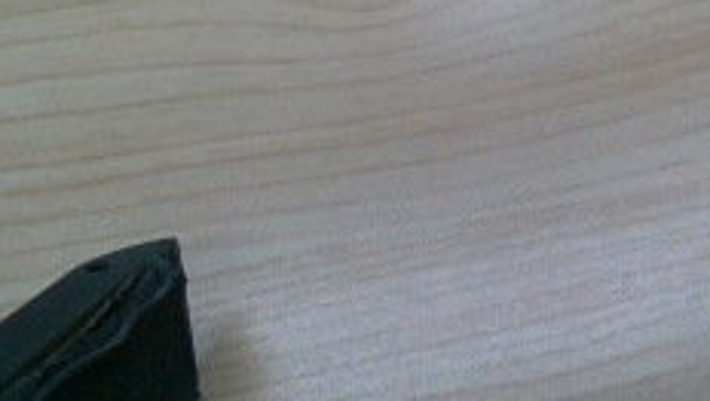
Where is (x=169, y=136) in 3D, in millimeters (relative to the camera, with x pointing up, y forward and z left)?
(14, 160, 41)

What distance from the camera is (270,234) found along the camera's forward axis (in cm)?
14.4

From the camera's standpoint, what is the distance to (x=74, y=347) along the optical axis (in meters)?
0.074

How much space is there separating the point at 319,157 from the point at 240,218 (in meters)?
0.022

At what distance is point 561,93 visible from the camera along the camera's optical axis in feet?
0.500

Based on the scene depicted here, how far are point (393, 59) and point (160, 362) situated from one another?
0.323 feet

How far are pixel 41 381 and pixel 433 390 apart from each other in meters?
0.073

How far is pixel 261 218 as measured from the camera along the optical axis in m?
0.146

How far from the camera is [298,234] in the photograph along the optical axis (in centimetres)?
14.3

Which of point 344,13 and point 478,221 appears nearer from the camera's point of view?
point 478,221

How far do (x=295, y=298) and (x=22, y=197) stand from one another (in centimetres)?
6.7

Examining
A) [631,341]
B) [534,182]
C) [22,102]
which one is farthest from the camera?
[22,102]

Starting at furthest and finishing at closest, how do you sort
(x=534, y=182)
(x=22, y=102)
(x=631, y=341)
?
(x=22, y=102)
(x=534, y=182)
(x=631, y=341)

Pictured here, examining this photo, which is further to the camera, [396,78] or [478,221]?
[396,78]

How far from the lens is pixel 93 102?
0.168 m

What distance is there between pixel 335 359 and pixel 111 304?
0.184ft

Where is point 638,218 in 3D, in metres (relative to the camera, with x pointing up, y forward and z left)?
(-0.004, 0.134, -0.060)

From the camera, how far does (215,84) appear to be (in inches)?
6.54

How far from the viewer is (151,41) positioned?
0.175 meters

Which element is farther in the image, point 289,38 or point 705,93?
point 289,38

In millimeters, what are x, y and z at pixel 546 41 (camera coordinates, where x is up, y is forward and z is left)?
(39, 161, -47)

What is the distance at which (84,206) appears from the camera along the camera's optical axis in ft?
0.502

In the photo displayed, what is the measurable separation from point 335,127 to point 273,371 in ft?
0.189
